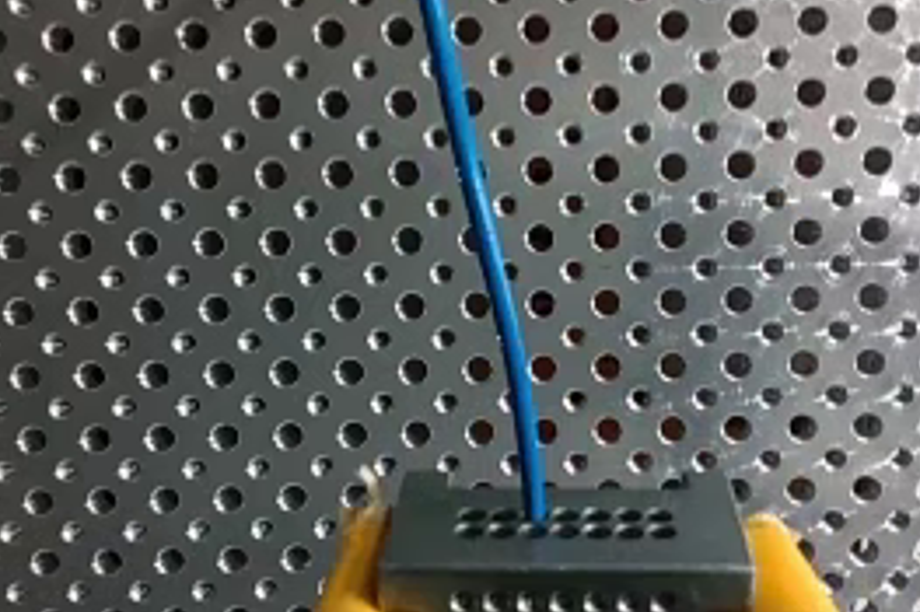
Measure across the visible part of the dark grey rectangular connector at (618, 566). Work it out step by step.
Real size ≈ 4.0 cm
Endpoints: (382, 563), (750, 568)
Size in pixels = sqrt((750 - 382)^2 + (568 - 563)^2) = 368 px
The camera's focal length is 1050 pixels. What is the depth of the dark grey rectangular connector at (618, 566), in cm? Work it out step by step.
Depth = focal length * real size / size in pixels = 1050 * 4.0 / 368 = 11.4 cm
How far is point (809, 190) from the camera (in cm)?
31.5
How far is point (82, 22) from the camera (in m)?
0.309
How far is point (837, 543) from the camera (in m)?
0.333
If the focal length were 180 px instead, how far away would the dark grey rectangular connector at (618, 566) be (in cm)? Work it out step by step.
Depth = focal length * real size / size in pixels = 180 * 4.0 / 368 = 2.0 cm
